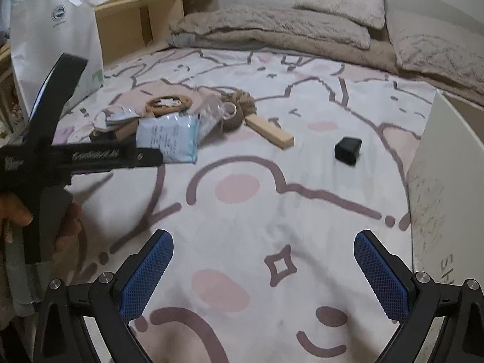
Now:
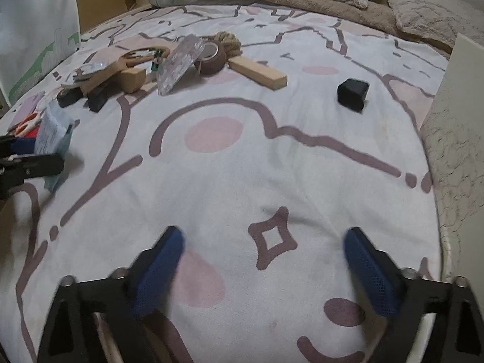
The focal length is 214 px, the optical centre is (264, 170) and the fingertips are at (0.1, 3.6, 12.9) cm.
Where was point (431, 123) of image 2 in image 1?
[413, 171]
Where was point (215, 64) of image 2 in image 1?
[234, 121]
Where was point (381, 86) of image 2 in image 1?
[374, 137]
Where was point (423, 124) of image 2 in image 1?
[408, 170]
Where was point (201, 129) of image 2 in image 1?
[227, 184]
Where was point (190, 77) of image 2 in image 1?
[213, 133]
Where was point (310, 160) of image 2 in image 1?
[309, 209]
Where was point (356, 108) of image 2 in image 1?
[349, 162]
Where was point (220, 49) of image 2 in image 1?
[238, 108]
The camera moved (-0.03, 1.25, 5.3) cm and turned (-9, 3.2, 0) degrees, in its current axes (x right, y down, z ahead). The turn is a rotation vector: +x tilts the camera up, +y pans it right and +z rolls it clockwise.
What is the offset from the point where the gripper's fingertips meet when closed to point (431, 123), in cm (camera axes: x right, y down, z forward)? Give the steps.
Match in image 1: (413, 171)
Lens distortion: too large to triangulate
Depth by eye ≈ 15.4 cm
Right of the camera ≈ 15.8 cm
Down from the camera ≈ -4.4 cm
From the fingertips = (right, down, depth) − fingertips = (15.8, -4.4, 15.4) − (0.1, 3.6, 12.9) = (15.7, -8.0, 2.5) cm
Would closing now pinch that exact spot? no
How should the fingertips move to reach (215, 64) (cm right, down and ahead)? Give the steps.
Match in image 1: (234, 121)
Lens distortion: too large to triangulate
Depth by eye ≈ 22.7 cm
Right of the camera ≈ -5.9 cm
Down from the camera ≈ -12.6 cm
From the fingertips = (right, down, depth) − fingertips = (-5.9, -12.6, 22.7) − (0.1, 3.6, 12.9) = (-6.0, -16.2, 9.8) cm
Would closing now pinch that exact spot? no
